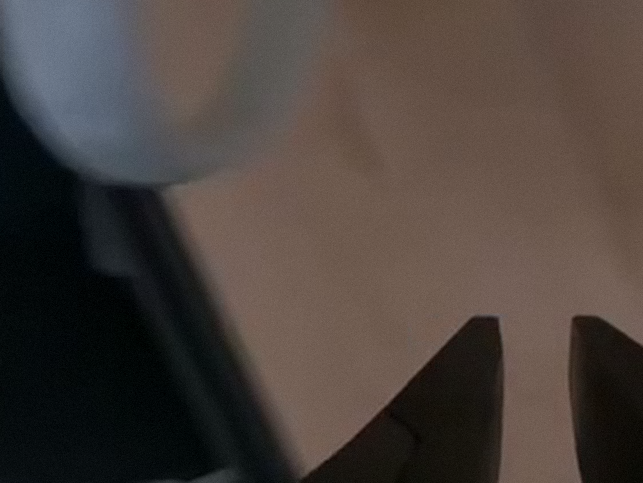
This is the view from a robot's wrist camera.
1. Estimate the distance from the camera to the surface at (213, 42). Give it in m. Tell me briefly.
Roughly 0.198 m from the viewpoint.
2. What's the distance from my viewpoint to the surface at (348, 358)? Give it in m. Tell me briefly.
That's 0.208 m.
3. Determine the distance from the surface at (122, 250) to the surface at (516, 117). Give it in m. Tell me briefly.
approx 0.116 m
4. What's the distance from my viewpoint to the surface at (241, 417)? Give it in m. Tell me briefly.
I'd estimate 0.223 m.
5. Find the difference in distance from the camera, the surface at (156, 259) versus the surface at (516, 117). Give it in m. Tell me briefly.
That's about 0.040 m.
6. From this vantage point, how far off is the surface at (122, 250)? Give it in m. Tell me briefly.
Its depth is about 0.223 m.
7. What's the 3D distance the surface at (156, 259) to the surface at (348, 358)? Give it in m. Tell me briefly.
About 0.060 m.
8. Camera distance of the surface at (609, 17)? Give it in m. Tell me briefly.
Its depth is about 0.166 m.
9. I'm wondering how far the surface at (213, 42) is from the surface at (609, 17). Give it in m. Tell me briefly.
They're about 0.100 m apart.
